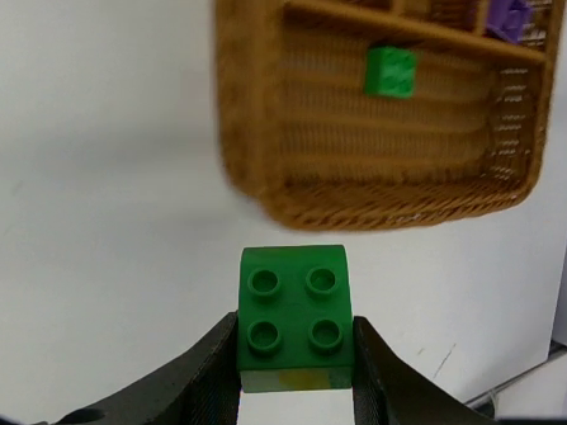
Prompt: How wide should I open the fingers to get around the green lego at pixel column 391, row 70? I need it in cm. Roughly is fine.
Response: 4 cm

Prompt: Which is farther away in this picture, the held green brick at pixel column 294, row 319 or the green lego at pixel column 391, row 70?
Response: the green lego

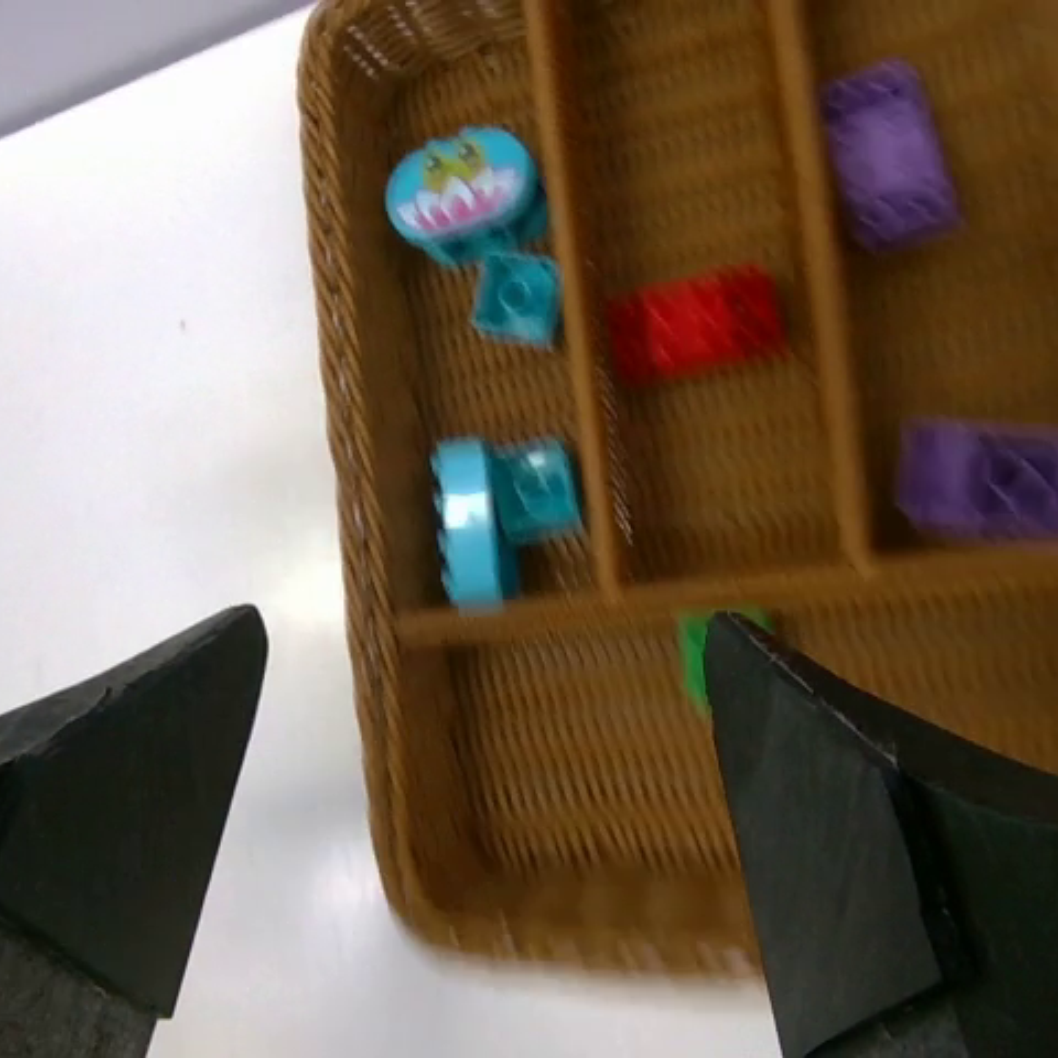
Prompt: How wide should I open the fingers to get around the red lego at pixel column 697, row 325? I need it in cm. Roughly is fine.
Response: 4 cm

